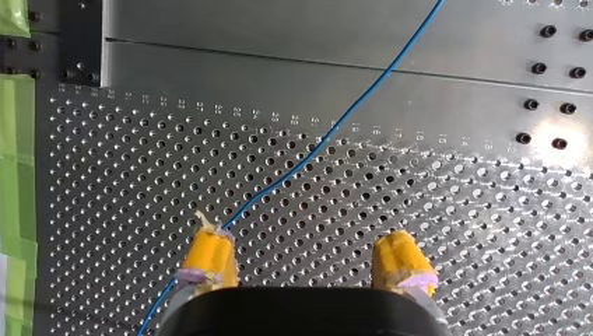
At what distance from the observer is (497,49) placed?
1.195 feet

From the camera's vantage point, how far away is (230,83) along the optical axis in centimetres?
41.7

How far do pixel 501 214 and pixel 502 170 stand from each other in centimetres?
4.2

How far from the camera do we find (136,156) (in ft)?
1.484

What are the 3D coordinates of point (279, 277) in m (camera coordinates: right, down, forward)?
(-0.021, 0.104, 0.445)

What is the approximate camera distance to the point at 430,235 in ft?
1.328

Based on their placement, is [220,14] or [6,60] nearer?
[220,14]

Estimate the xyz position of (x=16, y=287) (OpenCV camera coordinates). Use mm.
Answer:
(-347, 133, 518)

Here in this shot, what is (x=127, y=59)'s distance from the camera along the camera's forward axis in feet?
1.425

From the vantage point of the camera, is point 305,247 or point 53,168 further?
point 53,168

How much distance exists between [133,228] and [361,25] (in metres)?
0.321

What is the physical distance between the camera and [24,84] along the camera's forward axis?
46.3 centimetres

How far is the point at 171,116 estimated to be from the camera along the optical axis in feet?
1.434

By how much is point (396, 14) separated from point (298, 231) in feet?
0.737

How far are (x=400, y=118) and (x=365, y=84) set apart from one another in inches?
1.77

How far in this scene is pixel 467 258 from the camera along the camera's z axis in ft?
1.318

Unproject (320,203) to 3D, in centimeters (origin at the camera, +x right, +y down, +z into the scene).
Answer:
(2.3, 2.4, 42.1)

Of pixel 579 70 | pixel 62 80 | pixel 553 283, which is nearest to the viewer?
pixel 579 70

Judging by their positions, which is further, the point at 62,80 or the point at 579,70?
the point at 62,80

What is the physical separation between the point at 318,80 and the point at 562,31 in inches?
8.25

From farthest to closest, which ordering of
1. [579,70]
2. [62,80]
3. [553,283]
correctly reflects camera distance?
[62,80] → [553,283] → [579,70]

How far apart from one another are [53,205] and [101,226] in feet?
0.210

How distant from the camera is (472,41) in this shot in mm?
367
